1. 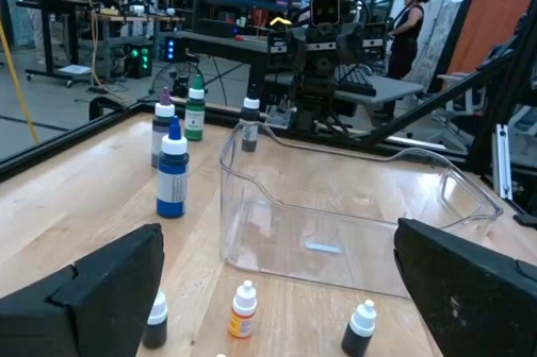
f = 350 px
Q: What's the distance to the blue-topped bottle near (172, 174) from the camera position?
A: 0.376 meters
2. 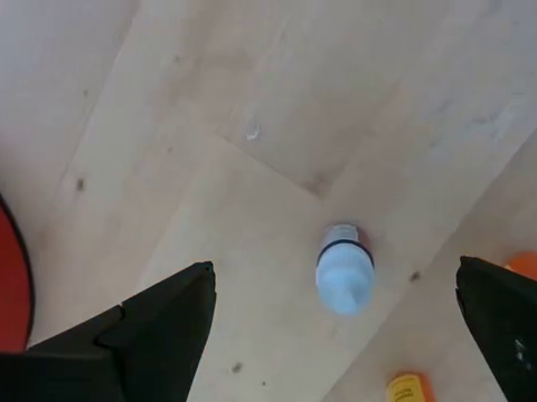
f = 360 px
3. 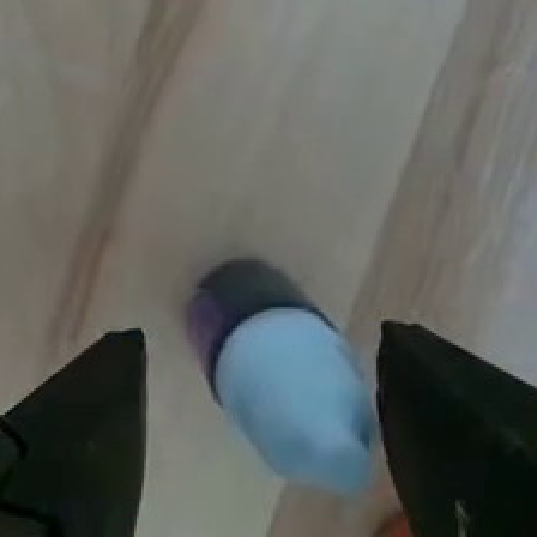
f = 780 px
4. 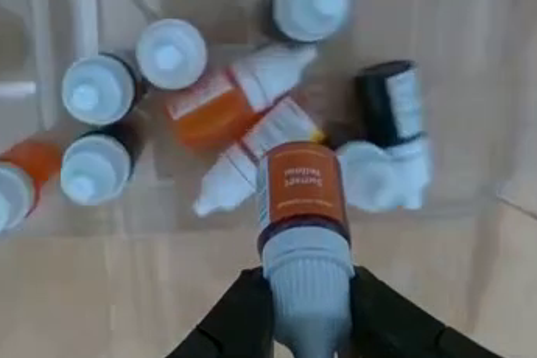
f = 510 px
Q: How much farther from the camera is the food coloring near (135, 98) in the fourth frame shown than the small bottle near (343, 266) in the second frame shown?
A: 0.060 meters
